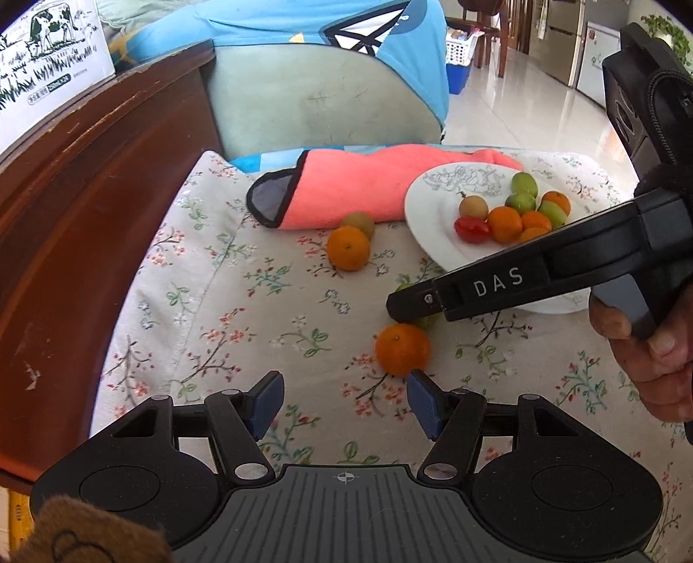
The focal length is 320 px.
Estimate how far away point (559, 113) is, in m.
1.412
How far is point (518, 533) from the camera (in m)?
0.038
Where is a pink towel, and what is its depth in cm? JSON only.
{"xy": [330, 184], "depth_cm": 28.0}
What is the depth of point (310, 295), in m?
0.238
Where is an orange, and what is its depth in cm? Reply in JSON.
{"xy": [403, 347], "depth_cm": 18.2}
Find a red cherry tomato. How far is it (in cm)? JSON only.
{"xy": [470, 229], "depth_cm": 24.4}
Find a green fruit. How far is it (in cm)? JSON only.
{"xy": [523, 182], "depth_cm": 27.7}
